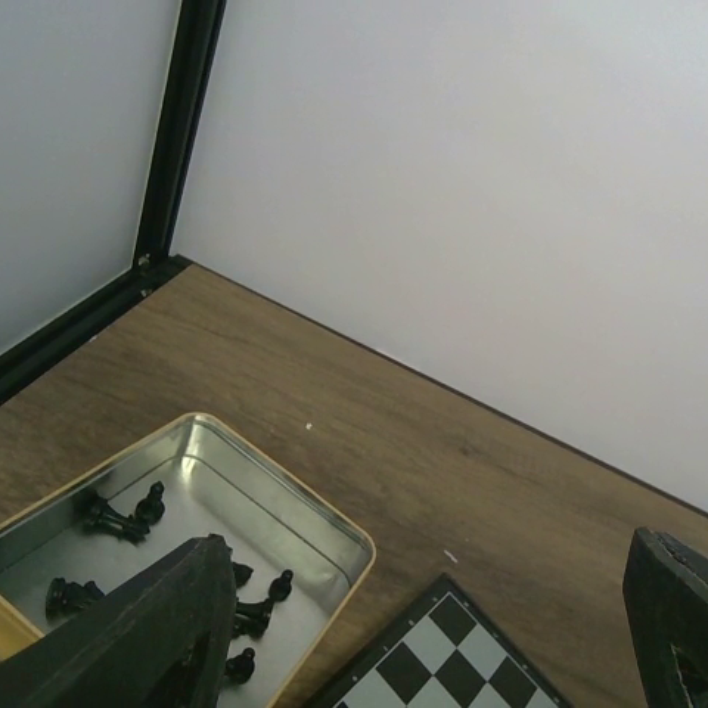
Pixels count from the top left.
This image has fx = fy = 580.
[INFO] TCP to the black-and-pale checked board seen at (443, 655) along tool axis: 0.220 meters.
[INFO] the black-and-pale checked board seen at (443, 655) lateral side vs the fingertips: Right.
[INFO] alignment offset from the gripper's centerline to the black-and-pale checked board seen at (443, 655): 0.011 meters to the right and 0.304 meters down.
